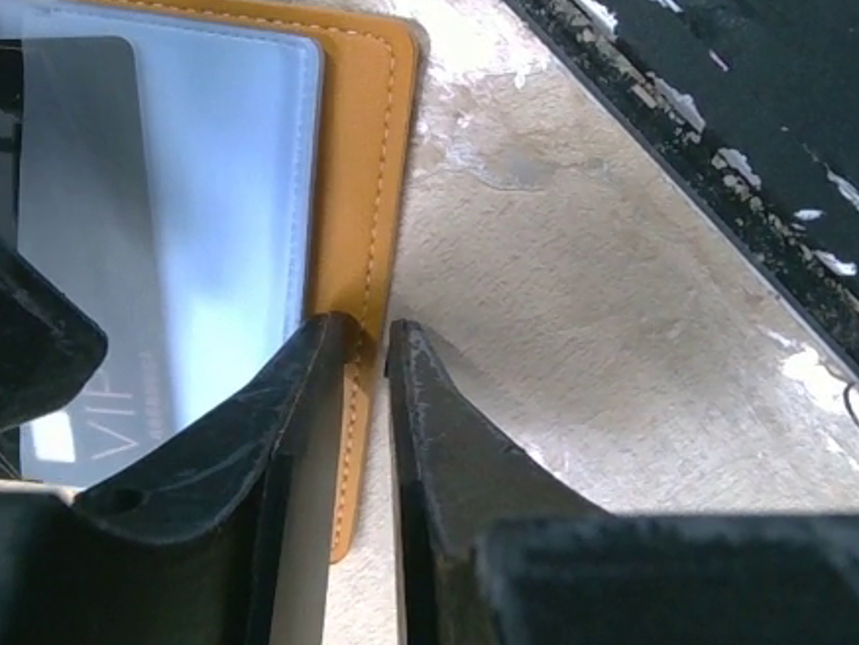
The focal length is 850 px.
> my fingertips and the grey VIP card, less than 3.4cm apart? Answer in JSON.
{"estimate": false}
